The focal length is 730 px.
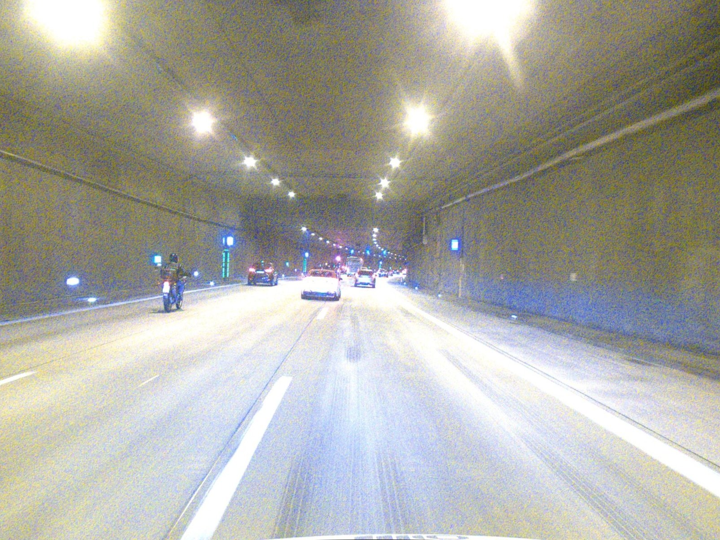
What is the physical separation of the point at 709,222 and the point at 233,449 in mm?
10478

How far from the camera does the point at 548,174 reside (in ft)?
78.7

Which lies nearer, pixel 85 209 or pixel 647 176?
pixel 647 176

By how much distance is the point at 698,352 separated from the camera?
1326 centimetres

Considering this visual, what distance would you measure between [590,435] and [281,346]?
8.04 m

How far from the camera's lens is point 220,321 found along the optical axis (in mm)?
19591

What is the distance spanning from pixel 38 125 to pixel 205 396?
16736 mm

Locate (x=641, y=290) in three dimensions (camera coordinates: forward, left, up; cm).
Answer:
(1619, -631, -44)

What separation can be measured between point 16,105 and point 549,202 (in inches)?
644

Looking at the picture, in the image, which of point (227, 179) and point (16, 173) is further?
point (227, 179)

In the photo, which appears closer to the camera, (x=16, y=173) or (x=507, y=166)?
(x=16, y=173)

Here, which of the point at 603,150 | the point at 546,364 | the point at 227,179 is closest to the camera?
the point at 546,364

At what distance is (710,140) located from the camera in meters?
13.2

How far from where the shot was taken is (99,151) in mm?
27775

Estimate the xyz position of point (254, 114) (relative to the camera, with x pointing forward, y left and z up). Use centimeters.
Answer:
(2259, 329, 458)

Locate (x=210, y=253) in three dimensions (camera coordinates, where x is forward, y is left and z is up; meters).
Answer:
(49.57, 10.14, 1.05)

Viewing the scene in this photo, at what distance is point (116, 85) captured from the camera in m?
18.6

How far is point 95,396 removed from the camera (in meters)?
8.46

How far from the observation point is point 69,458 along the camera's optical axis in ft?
19.0

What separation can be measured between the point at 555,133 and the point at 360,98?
5942mm

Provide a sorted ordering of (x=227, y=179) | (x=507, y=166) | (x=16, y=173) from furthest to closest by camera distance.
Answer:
(x=227, y=179), (x=507, y=166), (x=16, y=173)

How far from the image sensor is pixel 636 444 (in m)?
6.48

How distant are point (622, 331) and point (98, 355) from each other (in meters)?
11.8
